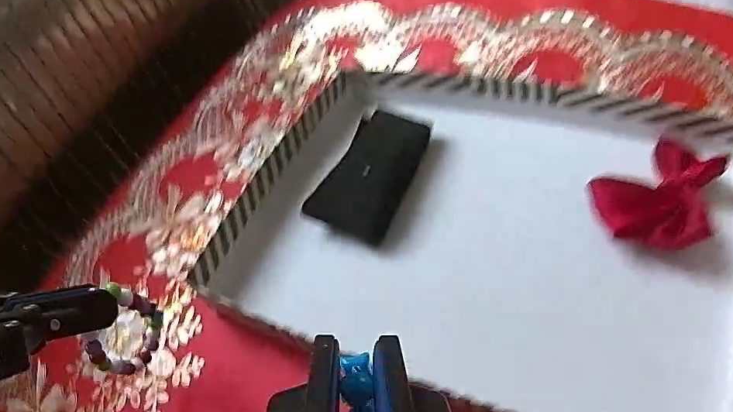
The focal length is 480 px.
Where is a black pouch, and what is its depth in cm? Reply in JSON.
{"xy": [369, 176], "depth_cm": 31.7}
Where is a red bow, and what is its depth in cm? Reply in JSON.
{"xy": [654, 196], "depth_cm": 24.4}
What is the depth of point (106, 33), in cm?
52.5
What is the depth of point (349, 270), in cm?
31.1
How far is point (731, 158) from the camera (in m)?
0.254
